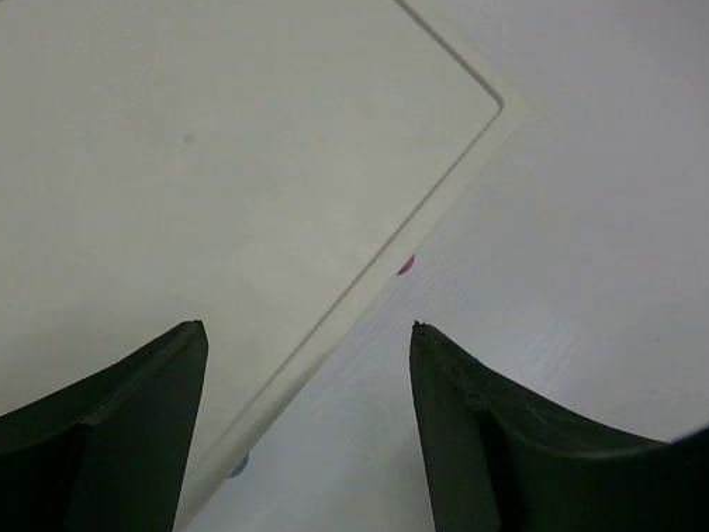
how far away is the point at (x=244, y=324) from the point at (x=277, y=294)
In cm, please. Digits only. 1.6
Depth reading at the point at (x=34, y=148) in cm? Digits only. 17.8
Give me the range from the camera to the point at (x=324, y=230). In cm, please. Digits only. 20.3
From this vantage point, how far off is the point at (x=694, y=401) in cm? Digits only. 43.7
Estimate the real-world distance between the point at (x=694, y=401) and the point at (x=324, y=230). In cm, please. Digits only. 38.0
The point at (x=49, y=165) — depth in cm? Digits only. 17.8
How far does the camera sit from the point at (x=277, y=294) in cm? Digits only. 19.4
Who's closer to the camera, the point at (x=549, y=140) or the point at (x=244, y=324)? point at (x=244, y=324)
